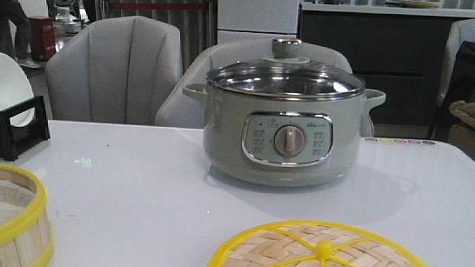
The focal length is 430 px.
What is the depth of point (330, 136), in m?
0.572
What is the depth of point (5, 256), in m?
0.379
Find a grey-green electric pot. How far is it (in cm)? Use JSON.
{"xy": [284, 112], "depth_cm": 55.1}
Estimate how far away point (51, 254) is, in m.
0.449
